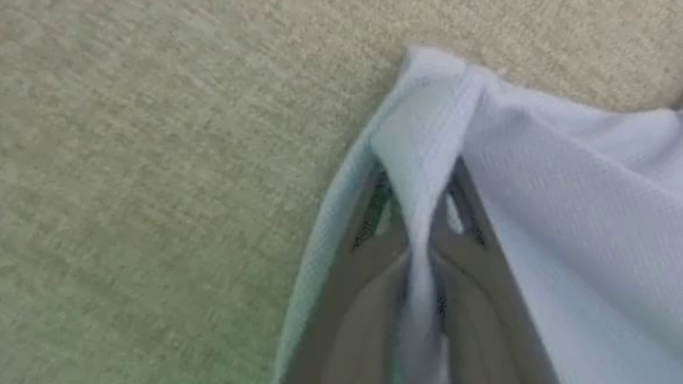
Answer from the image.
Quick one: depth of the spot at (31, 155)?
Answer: ~10.0 cm
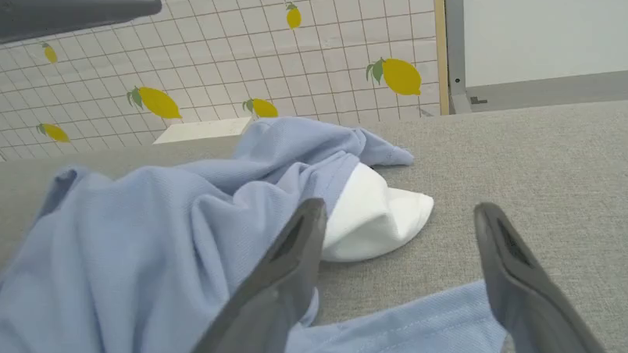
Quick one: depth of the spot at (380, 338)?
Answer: ~16.1 cm
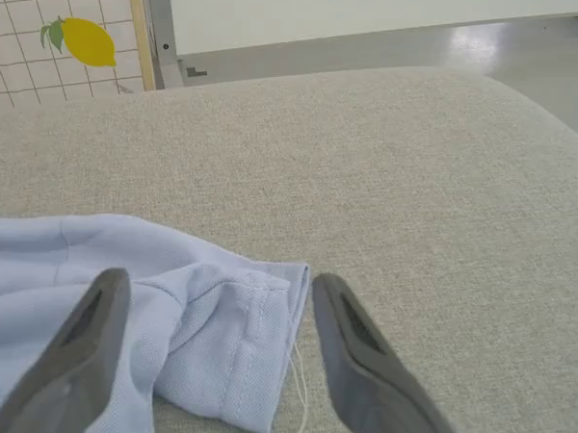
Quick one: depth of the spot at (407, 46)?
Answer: ~125.7 cm
